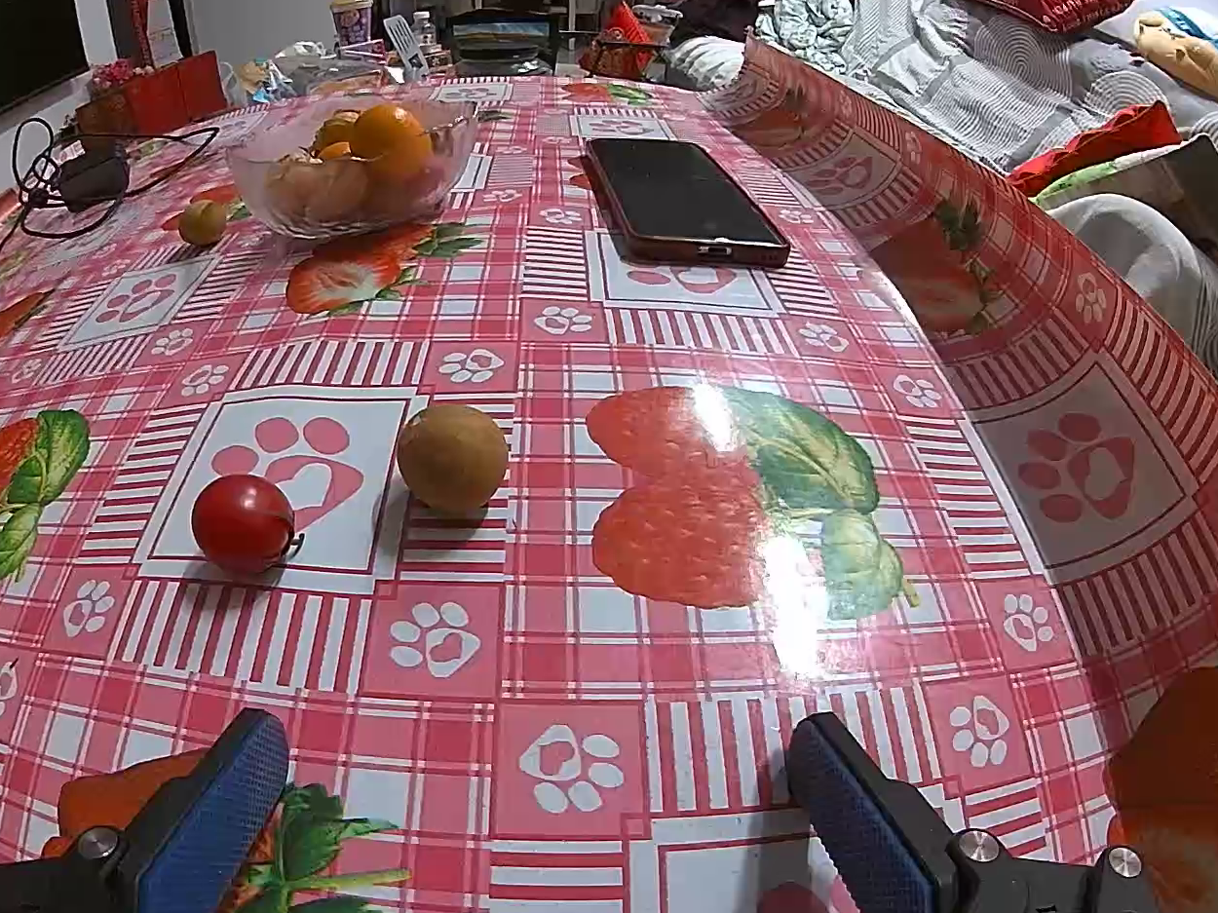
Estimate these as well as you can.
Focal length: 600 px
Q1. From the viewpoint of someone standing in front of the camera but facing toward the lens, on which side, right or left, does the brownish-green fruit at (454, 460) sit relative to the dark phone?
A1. right

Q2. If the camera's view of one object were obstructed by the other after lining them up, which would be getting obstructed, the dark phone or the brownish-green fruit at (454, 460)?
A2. the dark phone

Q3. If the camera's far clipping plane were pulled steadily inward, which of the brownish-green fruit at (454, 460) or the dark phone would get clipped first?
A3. the dark phone

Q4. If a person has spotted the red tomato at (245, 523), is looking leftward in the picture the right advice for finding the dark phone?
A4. no

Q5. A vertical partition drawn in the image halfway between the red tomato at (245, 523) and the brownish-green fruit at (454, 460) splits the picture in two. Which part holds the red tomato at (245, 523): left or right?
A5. left

